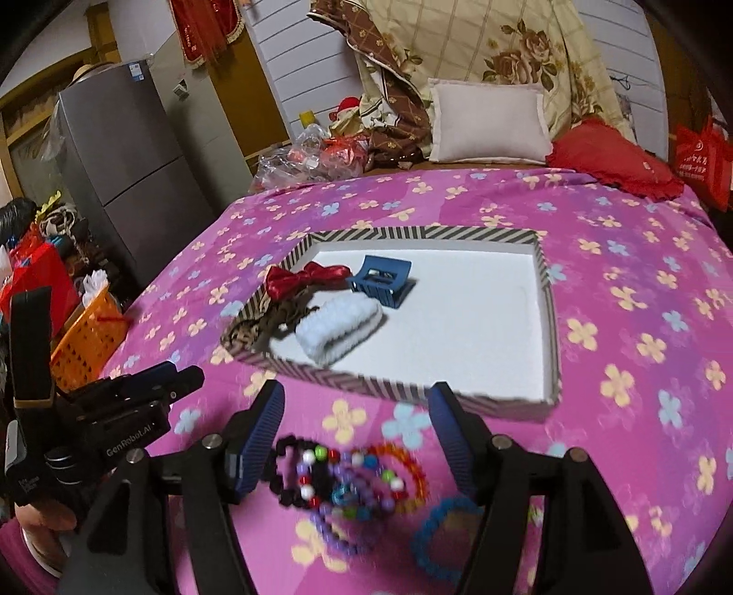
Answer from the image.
- the point at column 157, row 160 camera depth: 99.3 cm.
- the point at column 517, row 214 depth: 38.1 cm.
- depth to the point at column 343, row 164: 81.3 cm.
- depth reading for the point at column 465, row 478: 7.1 cm.
